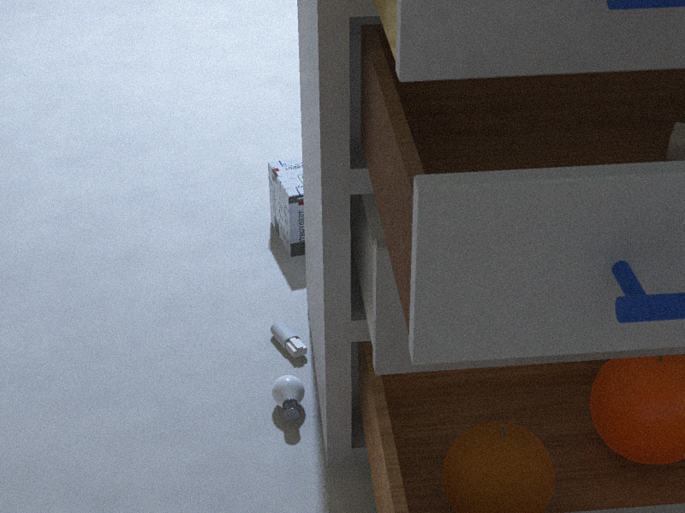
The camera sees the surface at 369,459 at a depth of 754 millimeters.
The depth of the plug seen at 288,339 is 888 millimeters.
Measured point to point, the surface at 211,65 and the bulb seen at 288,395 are 694 millimeters apart.
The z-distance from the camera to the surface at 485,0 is 459 millimeters.
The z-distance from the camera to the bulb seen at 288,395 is 816 millimeters.
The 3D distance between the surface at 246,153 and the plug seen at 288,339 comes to 359 millimeters.
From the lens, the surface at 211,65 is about 1400 millimeters away.
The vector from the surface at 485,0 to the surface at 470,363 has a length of 268 millimeters.
